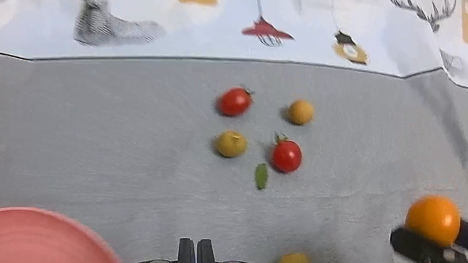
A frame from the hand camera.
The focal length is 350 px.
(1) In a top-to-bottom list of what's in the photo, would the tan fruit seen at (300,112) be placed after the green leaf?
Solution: No.
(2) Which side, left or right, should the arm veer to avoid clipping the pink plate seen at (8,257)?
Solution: Right.
